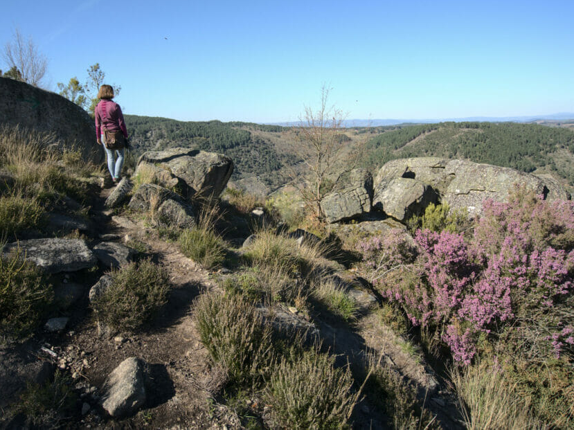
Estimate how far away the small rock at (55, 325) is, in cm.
322.1
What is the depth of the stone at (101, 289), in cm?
367.4
